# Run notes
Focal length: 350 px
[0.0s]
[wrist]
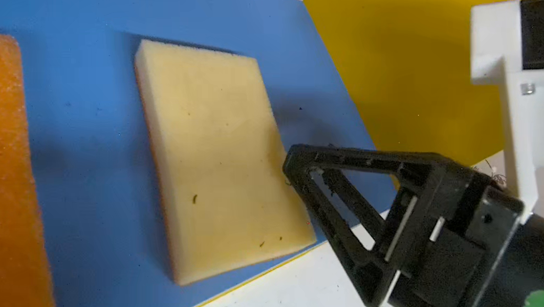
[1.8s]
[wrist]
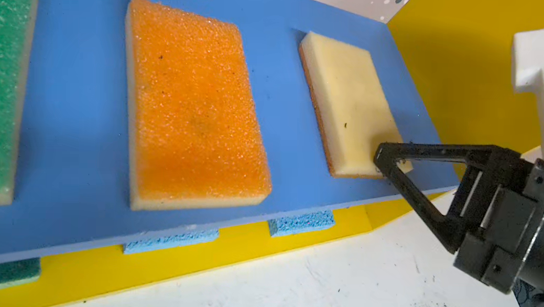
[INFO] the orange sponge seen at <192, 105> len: 0.117 m
